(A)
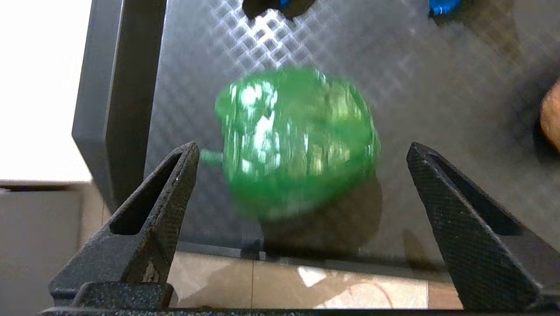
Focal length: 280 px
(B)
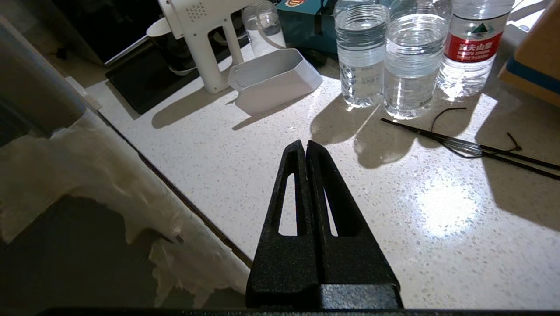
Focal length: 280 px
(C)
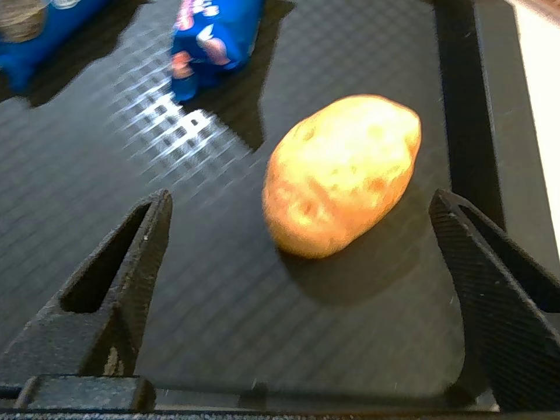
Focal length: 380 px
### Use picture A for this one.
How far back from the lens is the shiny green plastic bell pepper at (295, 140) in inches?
5 in, roughly.

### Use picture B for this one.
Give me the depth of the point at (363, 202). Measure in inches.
Maybe 13 in.

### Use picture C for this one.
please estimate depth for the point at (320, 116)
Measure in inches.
7 in, roughly.

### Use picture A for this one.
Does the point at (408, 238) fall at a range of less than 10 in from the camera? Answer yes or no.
yes

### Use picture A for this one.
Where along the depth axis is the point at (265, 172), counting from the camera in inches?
The camera is 5 in from the point at (265, 172).

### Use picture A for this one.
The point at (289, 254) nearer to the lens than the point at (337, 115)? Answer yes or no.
no

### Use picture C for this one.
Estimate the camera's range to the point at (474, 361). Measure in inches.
The camera is 8 in from the point at (474, 361).

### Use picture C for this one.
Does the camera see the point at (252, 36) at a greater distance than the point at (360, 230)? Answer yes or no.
yes

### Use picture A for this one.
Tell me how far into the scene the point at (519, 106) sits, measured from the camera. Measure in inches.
Approximately 7 in.

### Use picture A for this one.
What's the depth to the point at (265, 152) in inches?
It's roughly 5 in from the lens.

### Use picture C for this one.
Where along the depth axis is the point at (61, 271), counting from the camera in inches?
Approximately 8 in.

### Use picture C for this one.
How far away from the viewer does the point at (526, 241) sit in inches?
Around 7 in.

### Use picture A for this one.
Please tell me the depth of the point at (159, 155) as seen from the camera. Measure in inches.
I'd estimate 8 in.

